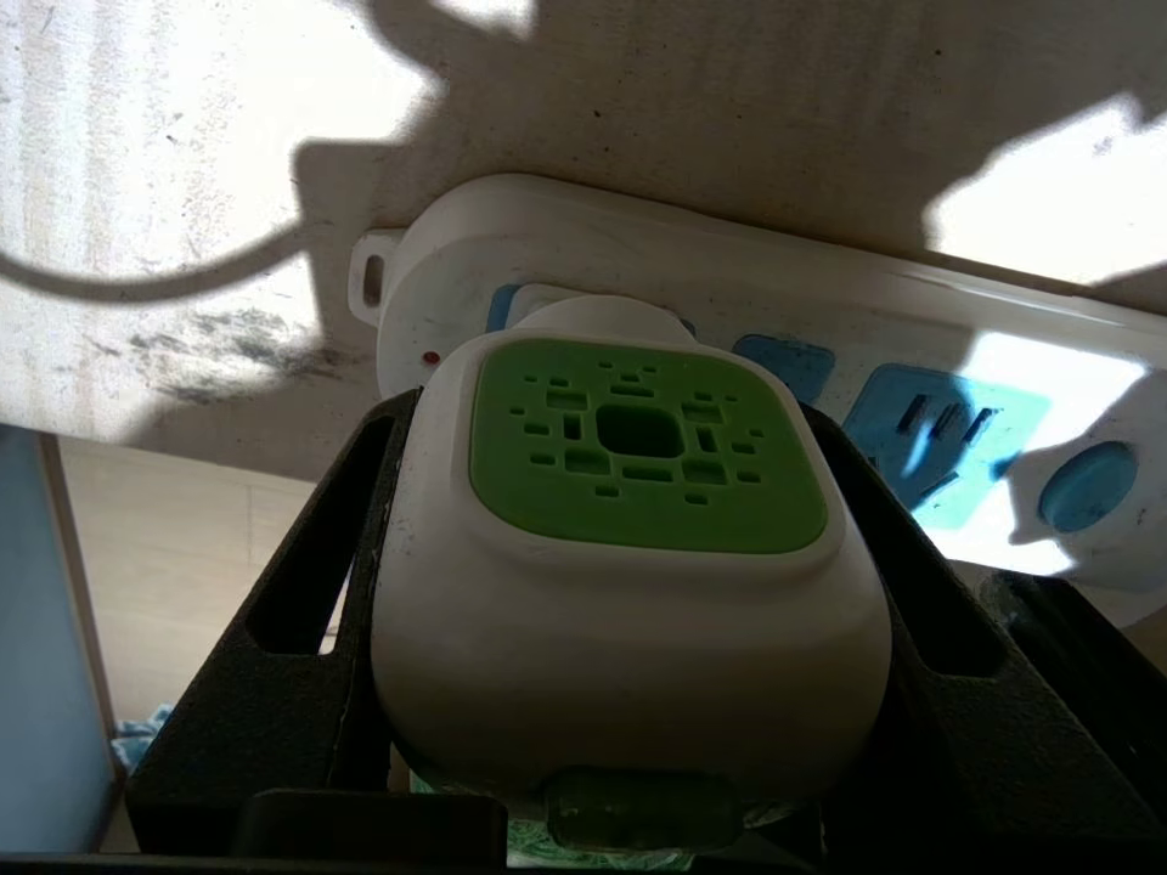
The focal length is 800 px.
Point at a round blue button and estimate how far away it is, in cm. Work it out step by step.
Location: (1092, 481)
Edges: (1050, 524), (1129, 446)
Size in the image = √((1129 - 1050)² + (524 - 446)²) = 111 px
Physical size ≈ 1.9 cm
Depth = focal length · physical size / size in the image = 800 · 1.9 / 111 = 13.7 cm
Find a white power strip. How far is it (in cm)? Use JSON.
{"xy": [1076, 427], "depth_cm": 14.2}
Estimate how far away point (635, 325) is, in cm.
11.1
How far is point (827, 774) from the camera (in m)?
0.076
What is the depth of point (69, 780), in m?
1.261
